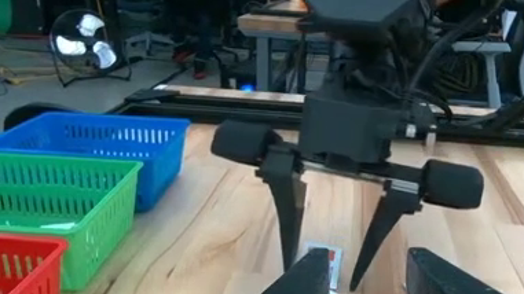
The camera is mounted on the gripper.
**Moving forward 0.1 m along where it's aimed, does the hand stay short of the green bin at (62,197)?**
Yes

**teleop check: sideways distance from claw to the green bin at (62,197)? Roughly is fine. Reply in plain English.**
Roughly 0.24 m left for the green bin at (62,197).

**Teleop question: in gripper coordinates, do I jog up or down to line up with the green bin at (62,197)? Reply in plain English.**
In the gripper frame, pointing straight at the green bin at (62,197) requires the gripper to move down.

